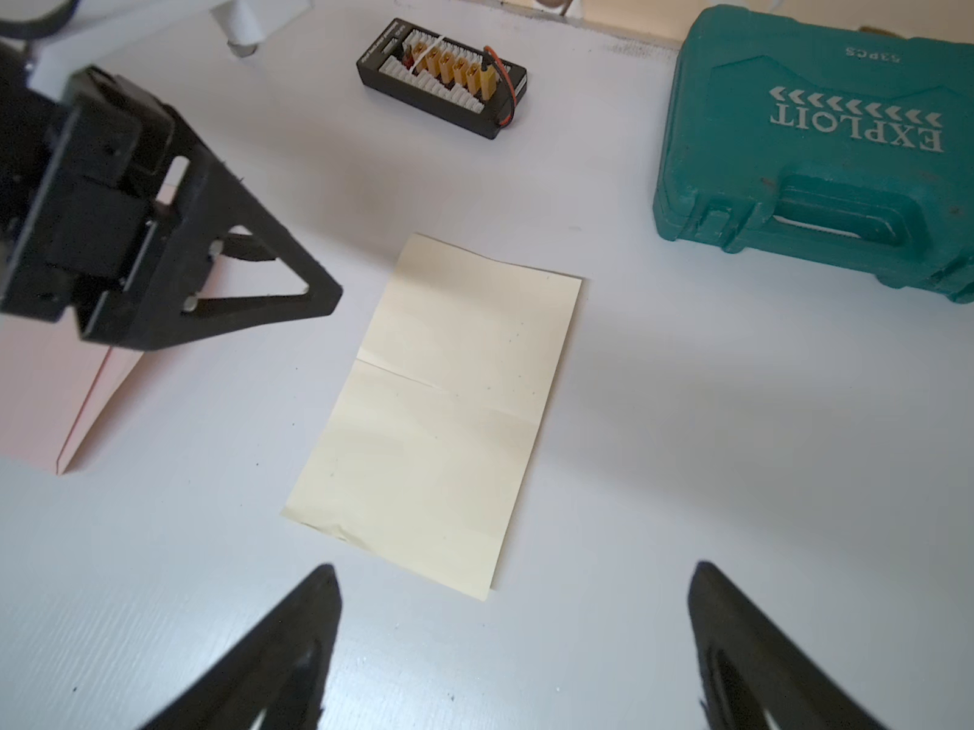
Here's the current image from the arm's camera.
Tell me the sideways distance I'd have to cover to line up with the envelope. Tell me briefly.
Looks like 35.0 centimeters to the left.

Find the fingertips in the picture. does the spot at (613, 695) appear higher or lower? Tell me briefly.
The spot at (613, 695) is lower in the picture.

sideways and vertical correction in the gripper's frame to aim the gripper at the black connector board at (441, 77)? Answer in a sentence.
Go 6.3 centimeters to the left and 13.6 centimeters up.

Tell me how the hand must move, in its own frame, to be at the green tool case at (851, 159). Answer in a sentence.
The hand-frame displacement from the fingertips to the green tool case at (851, 159) is 23.0 centimeters to the right, 7.8 centimeters up and 24.2 centimeters forward.

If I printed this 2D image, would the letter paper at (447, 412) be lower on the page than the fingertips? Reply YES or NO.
NO.

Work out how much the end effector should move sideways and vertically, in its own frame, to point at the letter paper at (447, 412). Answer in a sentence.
Aligning the claw with the letter paper at (447, 412) in the gripper's frame takes 4.3 centimeters to the left and 7.0 centimeters down.

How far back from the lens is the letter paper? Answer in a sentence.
It's about 28.6 centimeters away.

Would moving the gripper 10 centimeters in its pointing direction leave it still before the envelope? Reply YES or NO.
YES.

